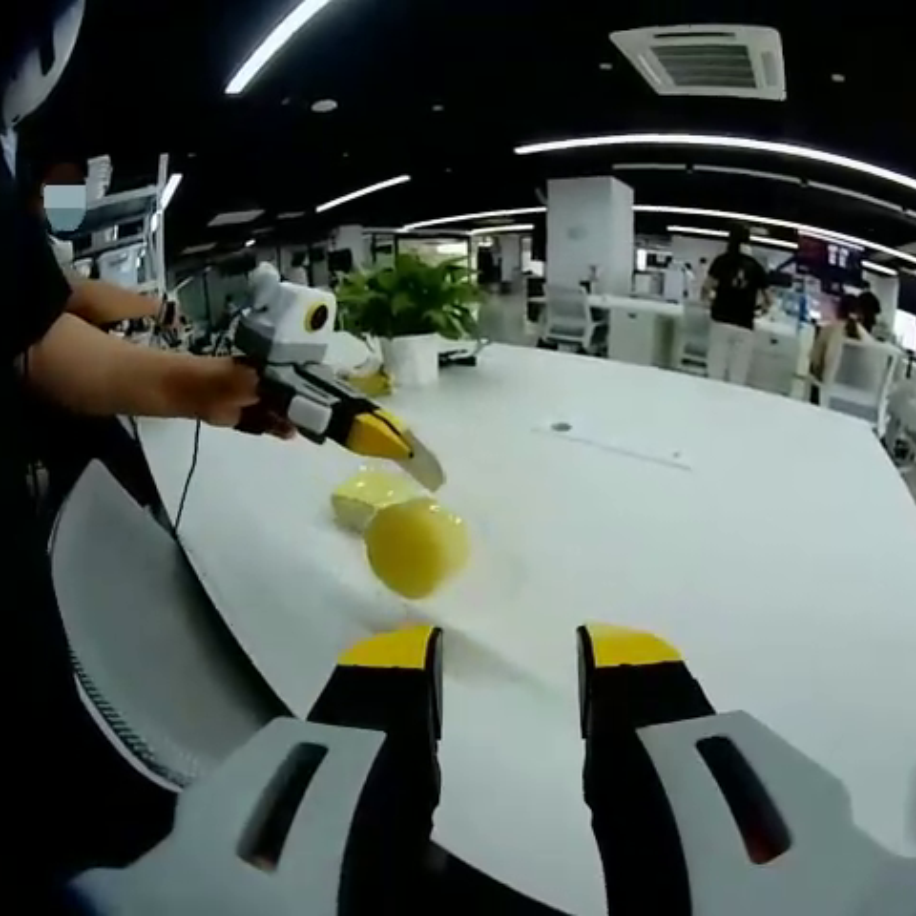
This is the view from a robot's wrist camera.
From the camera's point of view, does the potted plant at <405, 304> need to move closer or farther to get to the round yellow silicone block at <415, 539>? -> Closer.
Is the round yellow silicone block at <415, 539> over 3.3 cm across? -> Yes.
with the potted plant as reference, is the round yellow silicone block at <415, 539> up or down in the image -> Down.
